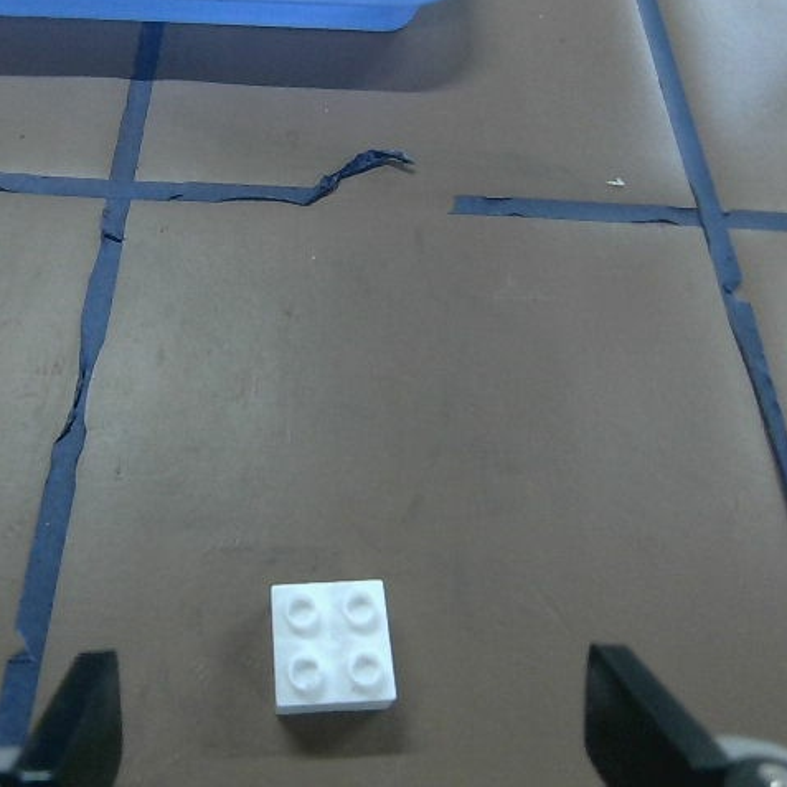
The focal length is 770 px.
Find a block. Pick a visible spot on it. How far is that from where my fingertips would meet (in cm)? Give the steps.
Where the fingertips would meet: pixel (348, 667), depth ≈ 16.0 cm
Block: pixel (327, 626), depth ≈ 20.9 cm
Forward = object depth - fingertip depth = 20.9 - 16.0 = 4.9 cm
Right of the fingertips ≈ -0.2 cm
Down from the fingertips ≈ 0.6 cm
Total distance = √(forward² + right² + down²) = √(4.9² + (-0.2)² + 0.6²) = 4.9 cm
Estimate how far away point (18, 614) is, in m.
0.229
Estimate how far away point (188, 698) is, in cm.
21.9
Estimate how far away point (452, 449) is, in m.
0.258
